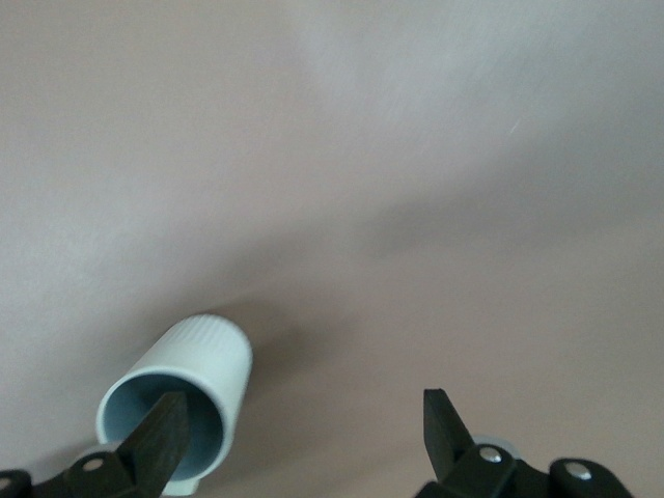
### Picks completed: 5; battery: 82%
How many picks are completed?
5 picks are completed.

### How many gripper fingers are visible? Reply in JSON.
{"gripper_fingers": 2}

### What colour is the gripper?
Black

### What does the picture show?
A pale cup lies on its side on a plain light surface, with one black gripper finger reaching into its opening and another off to the right.

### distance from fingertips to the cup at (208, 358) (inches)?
4.8 inches

